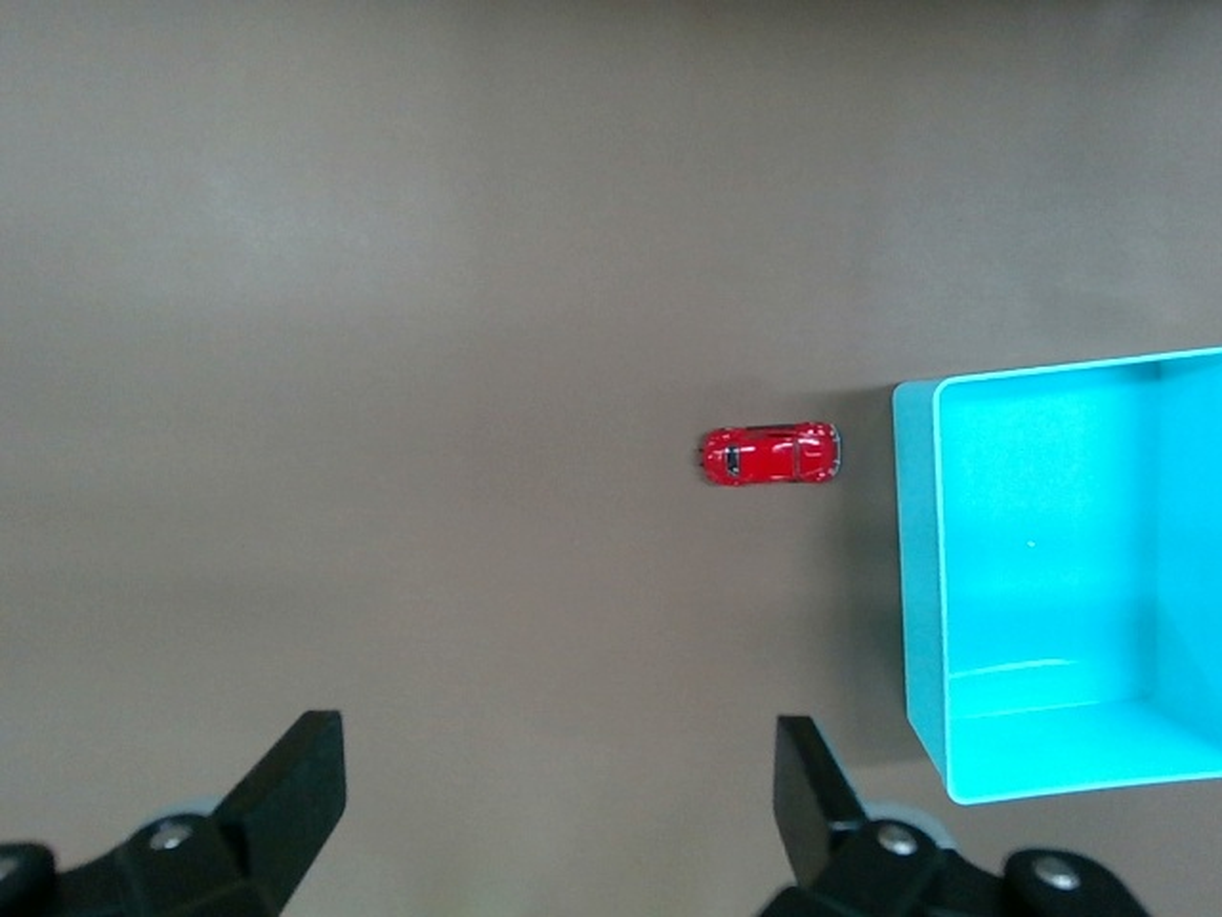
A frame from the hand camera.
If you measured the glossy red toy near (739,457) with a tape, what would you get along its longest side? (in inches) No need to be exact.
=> Estimated 4 in.
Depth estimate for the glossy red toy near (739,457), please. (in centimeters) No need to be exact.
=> 58 cm, roughly.
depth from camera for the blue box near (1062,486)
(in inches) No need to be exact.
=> Its depth is about 24 in.
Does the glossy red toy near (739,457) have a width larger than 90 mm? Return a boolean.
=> false
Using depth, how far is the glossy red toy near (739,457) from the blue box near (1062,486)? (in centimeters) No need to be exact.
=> 28 cm
